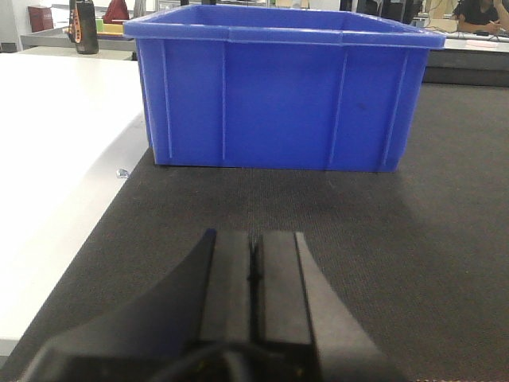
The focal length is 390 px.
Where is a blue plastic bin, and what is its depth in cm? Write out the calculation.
Location: (250, 87)
Endpoints: (141, 83), (418, 92)
Size in the image = √((418 − 141)² + (92 − 83)²) = 277 px
Physical size ≈ 31.9 cm
Depth = focal length × physical size ÷ size in the image = 390 × 31.9 ÷ 277 = 44.9 cm
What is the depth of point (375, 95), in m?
0.458
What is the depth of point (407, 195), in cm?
45.4
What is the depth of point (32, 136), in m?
0.638
